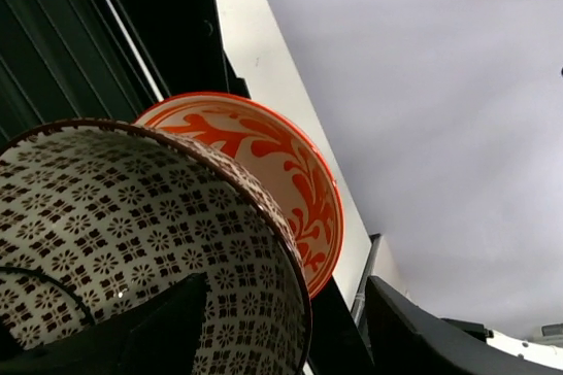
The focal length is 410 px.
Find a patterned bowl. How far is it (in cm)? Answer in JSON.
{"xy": [119, 208], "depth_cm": 16.1}
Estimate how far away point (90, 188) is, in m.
0.149
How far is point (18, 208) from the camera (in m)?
0.135
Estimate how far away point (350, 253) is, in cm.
59.9
